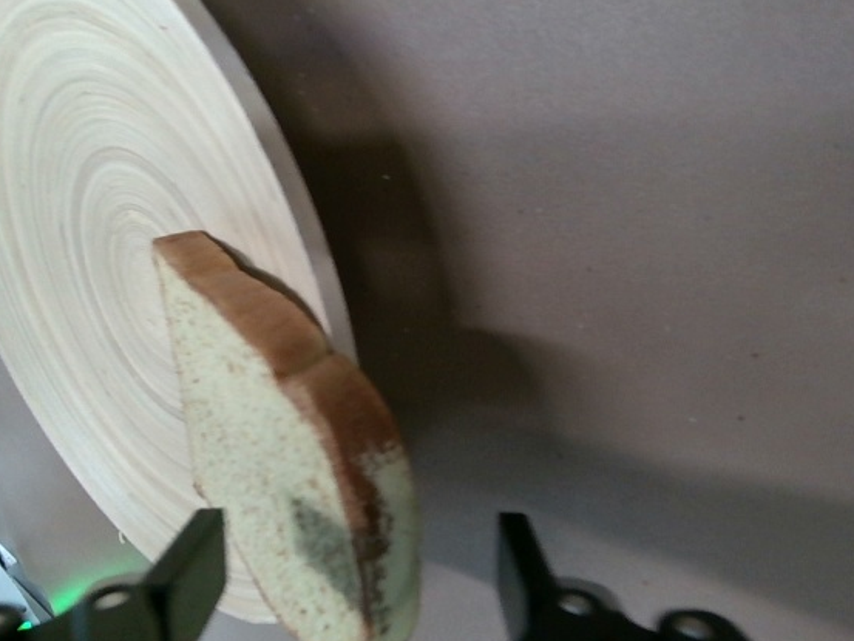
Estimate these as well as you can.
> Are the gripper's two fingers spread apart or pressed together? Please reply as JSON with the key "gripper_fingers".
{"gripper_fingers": "spread apart"}
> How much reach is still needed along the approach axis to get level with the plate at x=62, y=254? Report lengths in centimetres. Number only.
14.6
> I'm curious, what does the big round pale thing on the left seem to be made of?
It seems to be made of wood, with a ringed grain pattern.
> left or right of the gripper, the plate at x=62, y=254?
left
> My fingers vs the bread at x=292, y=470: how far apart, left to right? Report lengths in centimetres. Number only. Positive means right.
-1.8
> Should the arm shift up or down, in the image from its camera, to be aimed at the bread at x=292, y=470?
up
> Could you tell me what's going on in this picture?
A piece of bread with a brown crust rests on a round, pale wooden plate or board, with two dark gripper fingers at the bottom and a plain greyish surface behind.
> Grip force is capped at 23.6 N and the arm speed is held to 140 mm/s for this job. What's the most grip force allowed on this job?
23.6 N
